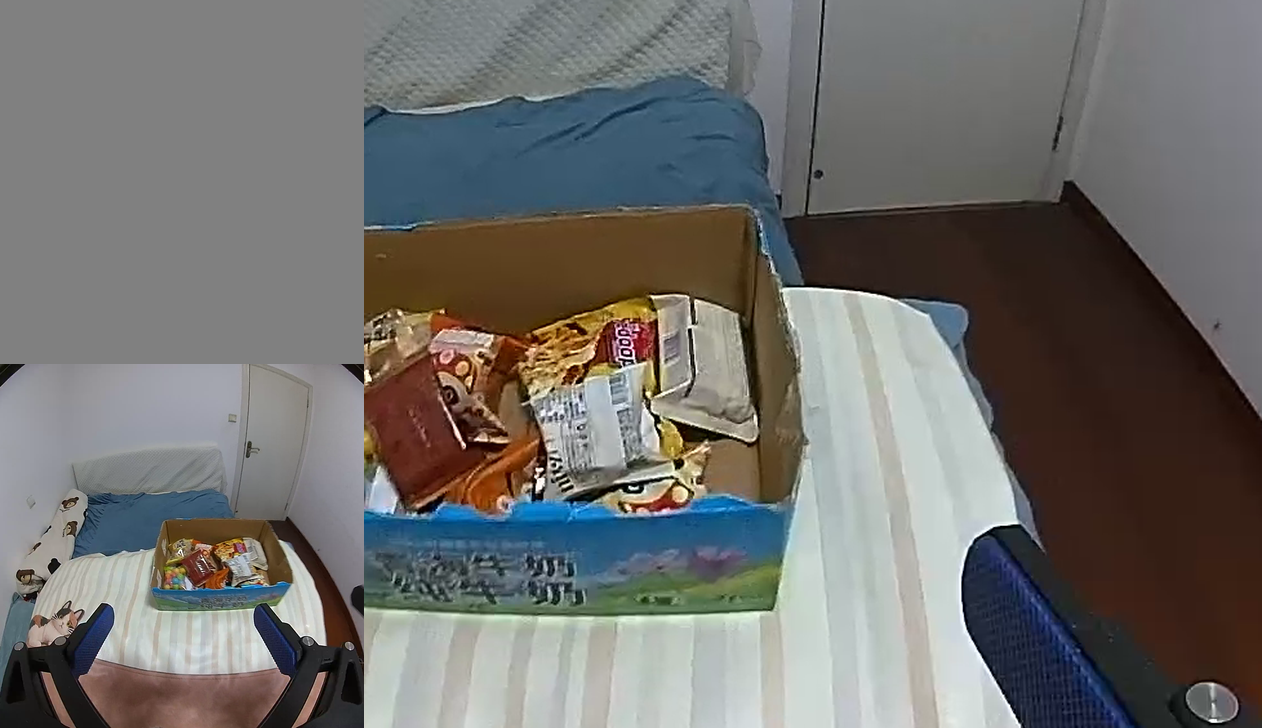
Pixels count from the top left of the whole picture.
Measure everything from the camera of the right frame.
The depth at the spot at column 623, row 597 is 44.8 centimetres.
The depth at the spot at column 742, row 189 is 139.3 centimetres.
The depth at the spot at column 743, row 555 is 42.3 centimetres.
The depth at the spot at column 558, row 102 is 154.6 centimetres.
The depth at the spot at column 1191, row 192 is 187.5 centimetres.
The depth at the spot at column 812, row 657 is 48.0 centimetres.
The spot at column 602, row 400 has a depth from the camera of 49.7 centimetres.
The segment joining the spot at column 623, row 597 and the spot at column 1191, row 192 has a length of 188.9 centimetres.
